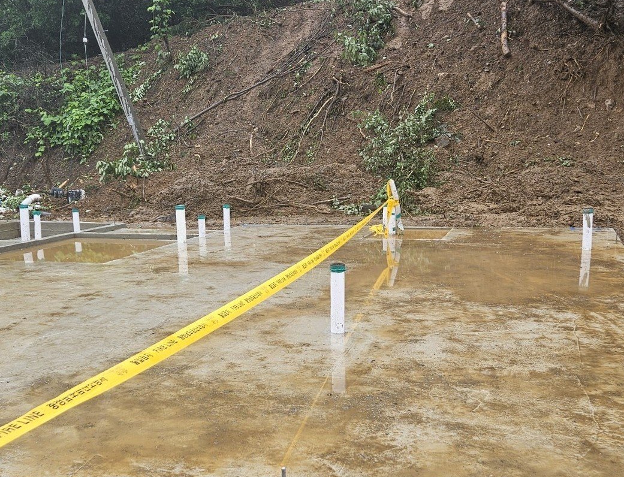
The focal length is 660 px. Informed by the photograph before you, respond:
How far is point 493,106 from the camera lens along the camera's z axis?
65.5 ft

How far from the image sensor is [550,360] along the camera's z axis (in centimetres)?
553

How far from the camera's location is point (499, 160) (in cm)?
1818

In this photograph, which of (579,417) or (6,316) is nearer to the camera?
(579,417)

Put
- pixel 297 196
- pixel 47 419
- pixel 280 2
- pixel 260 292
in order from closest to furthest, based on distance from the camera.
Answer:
pixel 47 419
pixel 260 292
pixel 297 196
pixel 280 2

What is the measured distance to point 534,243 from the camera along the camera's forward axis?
1171cm

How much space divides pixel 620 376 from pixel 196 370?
332 cm

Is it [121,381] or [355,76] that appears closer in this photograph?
[121,381]

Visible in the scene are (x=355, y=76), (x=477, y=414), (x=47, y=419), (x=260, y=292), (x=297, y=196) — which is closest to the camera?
(x=47, y=419)

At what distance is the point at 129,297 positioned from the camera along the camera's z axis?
8.12 meters

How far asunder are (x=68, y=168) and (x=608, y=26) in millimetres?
18463

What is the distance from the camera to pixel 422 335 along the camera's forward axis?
6262 mm

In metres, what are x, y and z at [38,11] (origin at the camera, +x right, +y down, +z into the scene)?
(-10.97, -9.07, 26.46)

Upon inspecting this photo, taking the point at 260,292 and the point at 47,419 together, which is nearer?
the point at 47,419

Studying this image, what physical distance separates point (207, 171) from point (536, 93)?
32.8 ft

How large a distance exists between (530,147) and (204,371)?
597 inches

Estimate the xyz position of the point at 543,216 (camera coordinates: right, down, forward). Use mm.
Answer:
(5110, -489, 14907)

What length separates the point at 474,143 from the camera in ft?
62.2

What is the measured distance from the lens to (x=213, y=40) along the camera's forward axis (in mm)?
26491

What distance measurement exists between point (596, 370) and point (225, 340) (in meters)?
3.21

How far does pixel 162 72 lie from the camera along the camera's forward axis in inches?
1046

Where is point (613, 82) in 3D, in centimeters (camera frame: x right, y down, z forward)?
(847, -437, 1920)

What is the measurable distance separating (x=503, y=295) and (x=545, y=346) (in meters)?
1.97
